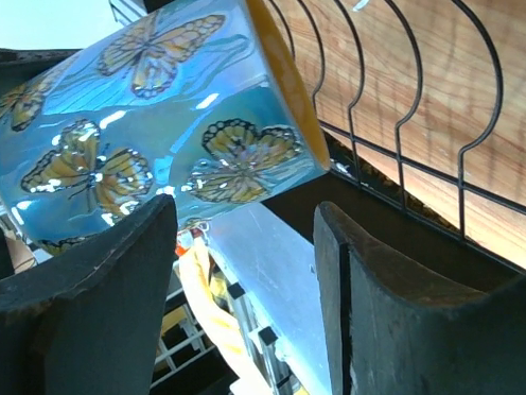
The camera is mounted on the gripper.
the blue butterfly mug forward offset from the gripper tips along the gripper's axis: 1.9 centimetres
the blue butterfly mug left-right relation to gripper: Left
